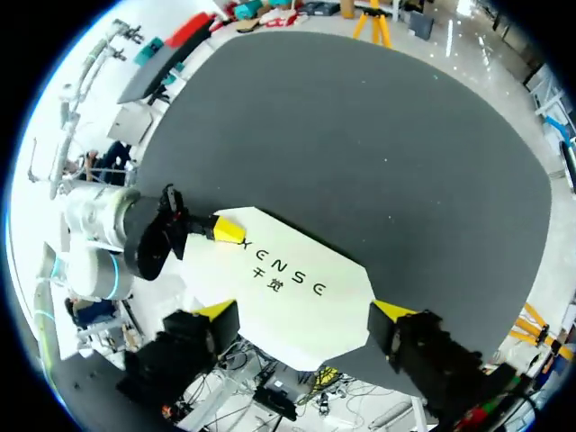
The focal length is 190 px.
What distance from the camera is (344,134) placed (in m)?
0.288

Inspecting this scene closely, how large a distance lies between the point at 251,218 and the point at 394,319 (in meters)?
0.248

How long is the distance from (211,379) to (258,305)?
1.539 m

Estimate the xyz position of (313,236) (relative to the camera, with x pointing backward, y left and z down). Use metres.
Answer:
(-0.302, -0.020, 0.009)

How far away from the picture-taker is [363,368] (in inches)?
10.84

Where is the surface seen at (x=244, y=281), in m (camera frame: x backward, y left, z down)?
(-0.203, 0.064, 0.057)

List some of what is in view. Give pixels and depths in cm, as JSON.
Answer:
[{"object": "box", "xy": [297, 271], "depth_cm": 22.6}]

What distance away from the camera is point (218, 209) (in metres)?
0.352

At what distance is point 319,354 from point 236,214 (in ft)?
0.743

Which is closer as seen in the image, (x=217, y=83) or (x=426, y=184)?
(x=426, y=184)

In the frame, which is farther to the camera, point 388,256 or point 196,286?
point 388,256

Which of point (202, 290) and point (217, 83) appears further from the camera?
point (217, 83)

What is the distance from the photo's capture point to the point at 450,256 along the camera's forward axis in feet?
0.786

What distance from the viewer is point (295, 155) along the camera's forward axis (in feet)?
1.018

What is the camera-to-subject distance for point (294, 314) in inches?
7.27

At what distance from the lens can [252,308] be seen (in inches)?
7.20

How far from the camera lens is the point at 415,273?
25.7 cm

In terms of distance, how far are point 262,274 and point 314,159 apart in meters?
0.204
